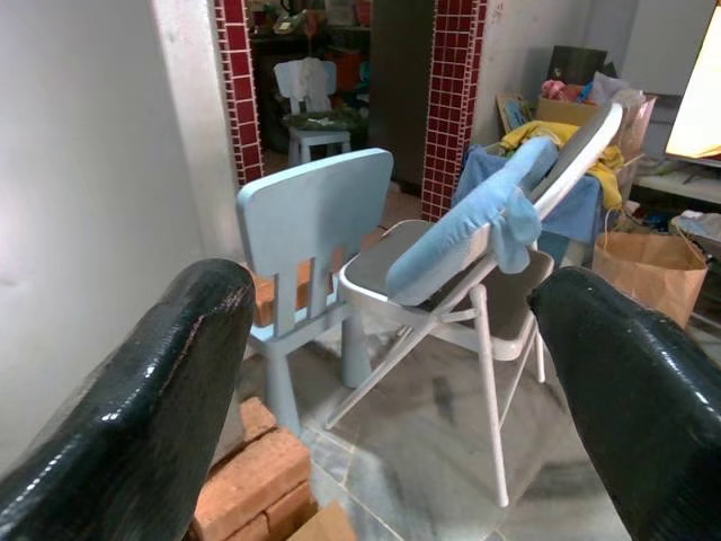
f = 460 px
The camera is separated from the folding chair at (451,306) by 77.5cm.
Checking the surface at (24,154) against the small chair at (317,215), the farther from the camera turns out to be the small chair at (317,215).
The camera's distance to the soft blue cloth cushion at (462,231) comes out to 67.6cm.
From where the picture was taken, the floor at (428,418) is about 112.8cm away.
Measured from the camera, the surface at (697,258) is 112.7cm away.
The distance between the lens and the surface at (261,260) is 81.8cm.
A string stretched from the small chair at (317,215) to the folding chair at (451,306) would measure 30.5cm.
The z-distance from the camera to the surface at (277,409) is 101.4cm.
